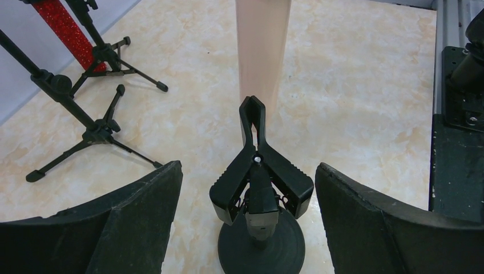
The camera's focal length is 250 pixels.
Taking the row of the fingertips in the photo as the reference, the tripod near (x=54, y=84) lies above it.
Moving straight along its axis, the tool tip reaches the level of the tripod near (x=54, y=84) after 0.143 meters.
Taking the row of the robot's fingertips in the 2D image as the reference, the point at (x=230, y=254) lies below it.
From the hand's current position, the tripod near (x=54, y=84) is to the left.
